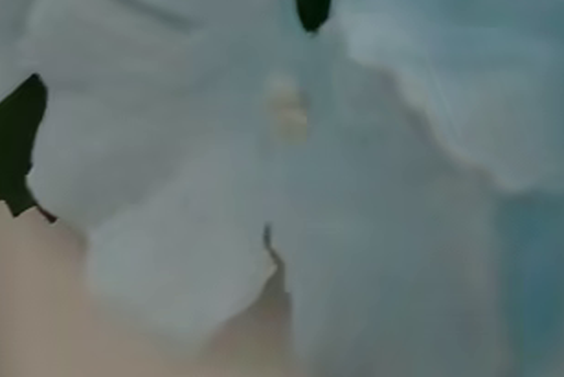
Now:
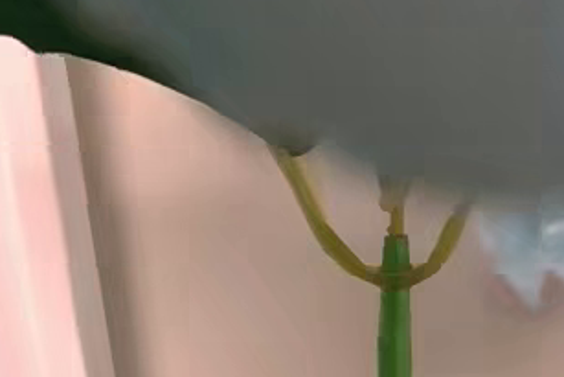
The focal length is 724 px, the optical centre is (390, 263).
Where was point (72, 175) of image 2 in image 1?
out of view
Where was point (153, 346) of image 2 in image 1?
out of view
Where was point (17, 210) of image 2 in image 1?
out of view
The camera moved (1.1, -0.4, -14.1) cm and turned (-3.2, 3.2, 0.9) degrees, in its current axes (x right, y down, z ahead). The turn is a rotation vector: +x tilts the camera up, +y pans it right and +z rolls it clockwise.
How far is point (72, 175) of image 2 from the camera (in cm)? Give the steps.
In image 1: out of view, so can't triangulate
Depth ≈ 26.5 cm
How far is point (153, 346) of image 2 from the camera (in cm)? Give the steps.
In image 1: out of view, so can't triangulate
Depth ≈ 28.6 cm
